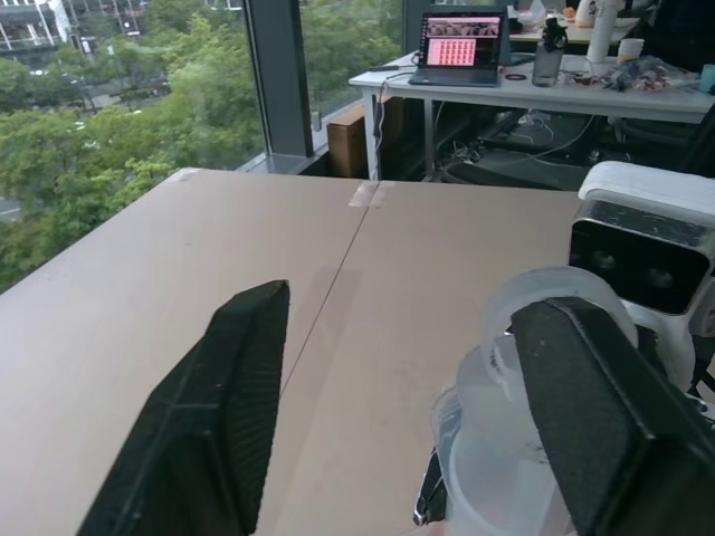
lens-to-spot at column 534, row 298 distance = 0.099 m
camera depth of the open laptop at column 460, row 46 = 1.496 m
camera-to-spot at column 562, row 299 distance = 0.086 m
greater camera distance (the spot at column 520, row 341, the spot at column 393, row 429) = the spot at column 393, row 429
